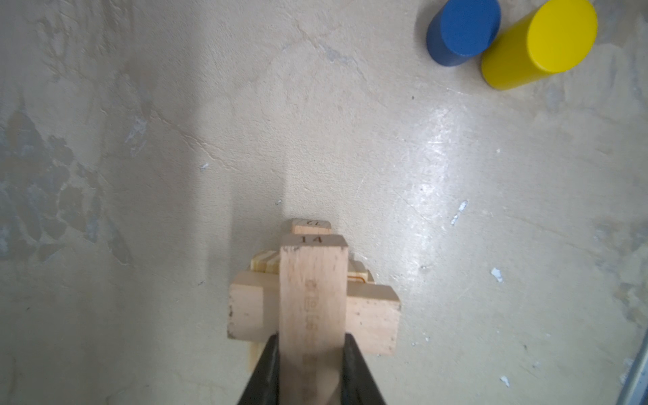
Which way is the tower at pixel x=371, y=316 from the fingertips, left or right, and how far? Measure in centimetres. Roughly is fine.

right 3 centimeters

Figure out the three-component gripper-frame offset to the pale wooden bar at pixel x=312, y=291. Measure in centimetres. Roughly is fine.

right 0 centimeters; up 2 centimeters; back 0 centimeters

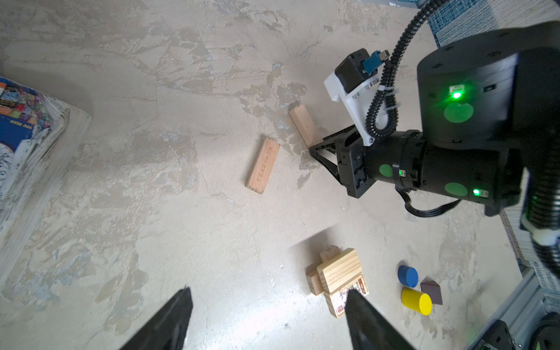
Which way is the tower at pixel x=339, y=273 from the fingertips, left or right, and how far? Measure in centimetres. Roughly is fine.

right 9 centimeters

